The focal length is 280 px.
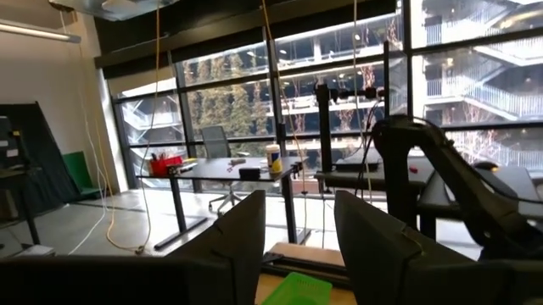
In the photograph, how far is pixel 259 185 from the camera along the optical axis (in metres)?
3.747

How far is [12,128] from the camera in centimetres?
239.8

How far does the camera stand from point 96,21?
419.3cm

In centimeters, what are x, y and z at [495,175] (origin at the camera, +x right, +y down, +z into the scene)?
(91.2, 8.5, 112.2)

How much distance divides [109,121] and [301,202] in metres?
3.465

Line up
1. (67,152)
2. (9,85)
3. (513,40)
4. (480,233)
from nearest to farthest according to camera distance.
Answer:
(480,233) < (513,40) < (9,85) < (67,152)

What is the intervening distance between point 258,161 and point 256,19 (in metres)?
1.784

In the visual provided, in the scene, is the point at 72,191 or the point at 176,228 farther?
the point at 72,191

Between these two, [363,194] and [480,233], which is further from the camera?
[363,194]

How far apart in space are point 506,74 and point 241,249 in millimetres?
3413

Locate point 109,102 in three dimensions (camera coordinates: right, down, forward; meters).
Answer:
(-2.729, -0.881, 4.504)

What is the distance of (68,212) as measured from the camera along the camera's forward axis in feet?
13.505

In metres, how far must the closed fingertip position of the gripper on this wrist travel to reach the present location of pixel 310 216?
2.989

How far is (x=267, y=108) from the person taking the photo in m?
3.566

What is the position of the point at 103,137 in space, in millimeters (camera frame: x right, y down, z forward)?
(-2831, -293, 4511)

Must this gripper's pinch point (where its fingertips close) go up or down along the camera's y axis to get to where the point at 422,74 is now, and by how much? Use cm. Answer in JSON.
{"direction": "up", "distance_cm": 84.6}

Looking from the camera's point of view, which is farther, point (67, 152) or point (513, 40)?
point (67, 152)

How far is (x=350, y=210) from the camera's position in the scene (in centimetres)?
8.7

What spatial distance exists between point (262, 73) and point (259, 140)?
869 mm

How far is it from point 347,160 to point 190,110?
10.669 ft

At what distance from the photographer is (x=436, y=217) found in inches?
37.57

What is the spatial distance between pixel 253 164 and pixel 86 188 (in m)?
3.851

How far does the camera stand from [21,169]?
2.431 m

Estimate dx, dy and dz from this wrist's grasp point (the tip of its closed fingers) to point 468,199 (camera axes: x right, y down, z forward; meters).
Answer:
(0.320, 0.056, 0.351)

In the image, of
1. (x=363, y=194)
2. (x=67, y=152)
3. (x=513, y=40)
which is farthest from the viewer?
(x=67, y=152)

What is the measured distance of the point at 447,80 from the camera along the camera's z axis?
2.737 meters

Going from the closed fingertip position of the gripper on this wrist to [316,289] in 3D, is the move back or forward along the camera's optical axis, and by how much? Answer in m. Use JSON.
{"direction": "forward", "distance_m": 0.547}
